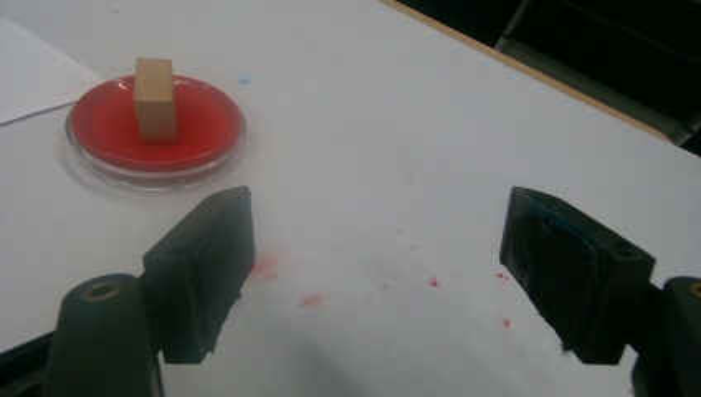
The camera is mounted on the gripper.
[request] The block, length end to end, in cm?
[reply] 4.0
[request] The block and the dish: which one is nearer to the camera?
[reply] block
